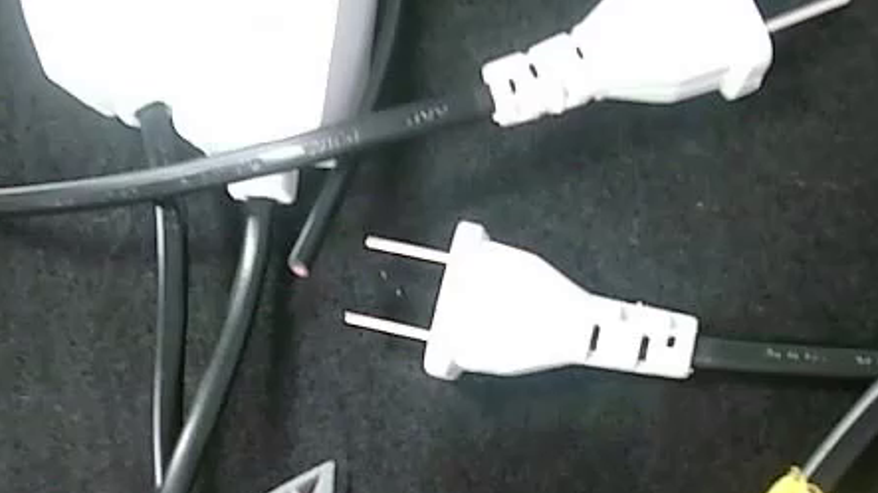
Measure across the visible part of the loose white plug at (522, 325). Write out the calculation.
Physical size ≈ 1.9 cm
Endpoints: (522, 250), (522, 375)
Size in pixels = 375 − 250 = 125 px
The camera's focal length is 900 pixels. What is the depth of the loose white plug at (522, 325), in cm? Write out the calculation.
Depth = focal length × physical size ÷ size in pixels = 900 × 1.9 ÷ 125 = 13.7 cm
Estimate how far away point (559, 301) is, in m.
0.137
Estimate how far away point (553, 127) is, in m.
0.149
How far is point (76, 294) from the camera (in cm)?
17.5
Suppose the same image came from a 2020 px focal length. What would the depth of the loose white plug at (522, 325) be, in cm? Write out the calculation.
Depth = focal length × physical size ÷ size in pixels = 2020 × 1.9 ÷ 125 = 30.7 cm
